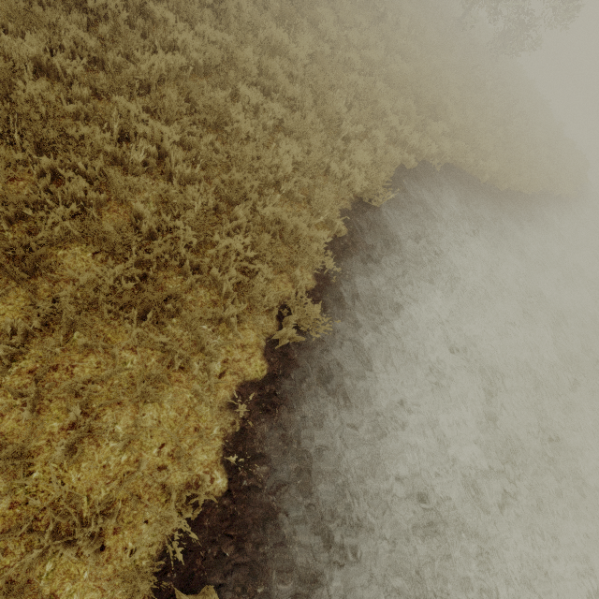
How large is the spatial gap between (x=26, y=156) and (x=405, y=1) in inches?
816

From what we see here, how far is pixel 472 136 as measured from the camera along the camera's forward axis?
11445mm

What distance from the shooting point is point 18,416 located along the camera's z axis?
2852mm

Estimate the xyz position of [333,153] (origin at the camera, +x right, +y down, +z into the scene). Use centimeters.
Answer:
(83, -354, 723)

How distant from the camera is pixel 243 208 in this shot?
507cm

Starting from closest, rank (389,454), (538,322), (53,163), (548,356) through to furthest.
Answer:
1. (53,163)
2. (389,454)
3. (548,356)
4. (538,322)

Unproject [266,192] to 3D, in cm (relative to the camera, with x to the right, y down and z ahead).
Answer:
(-60, -193, 540)

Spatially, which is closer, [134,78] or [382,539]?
[382,539]

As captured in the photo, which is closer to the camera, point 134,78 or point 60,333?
point 60,333

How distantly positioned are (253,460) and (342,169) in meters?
5.92

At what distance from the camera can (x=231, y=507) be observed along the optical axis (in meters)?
3.36

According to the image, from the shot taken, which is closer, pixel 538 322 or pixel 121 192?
pixel 121 192

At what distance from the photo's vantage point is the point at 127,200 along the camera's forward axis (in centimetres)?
415

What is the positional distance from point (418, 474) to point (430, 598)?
4.87 ft

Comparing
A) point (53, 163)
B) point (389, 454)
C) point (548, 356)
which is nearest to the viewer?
point (53, 163)

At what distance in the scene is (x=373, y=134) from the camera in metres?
8.05

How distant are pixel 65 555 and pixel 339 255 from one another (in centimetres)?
538

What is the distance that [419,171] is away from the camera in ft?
30.5

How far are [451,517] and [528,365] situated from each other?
16.3ft

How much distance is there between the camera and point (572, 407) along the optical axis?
800 cm

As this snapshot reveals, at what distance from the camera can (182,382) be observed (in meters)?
3.63

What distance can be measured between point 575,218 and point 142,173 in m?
20.6
